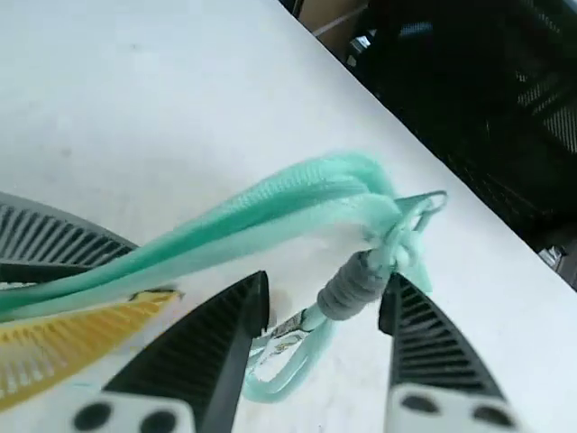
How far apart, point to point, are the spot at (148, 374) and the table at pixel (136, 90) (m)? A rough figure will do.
Approximately 0.33 m.

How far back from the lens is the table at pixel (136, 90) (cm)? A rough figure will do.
Approximately 36 cm.

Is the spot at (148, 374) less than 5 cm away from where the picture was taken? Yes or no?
No.

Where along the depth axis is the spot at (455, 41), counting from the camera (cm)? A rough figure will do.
Approximately 50 cm.

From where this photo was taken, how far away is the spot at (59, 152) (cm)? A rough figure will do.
Approximately 31 cm.

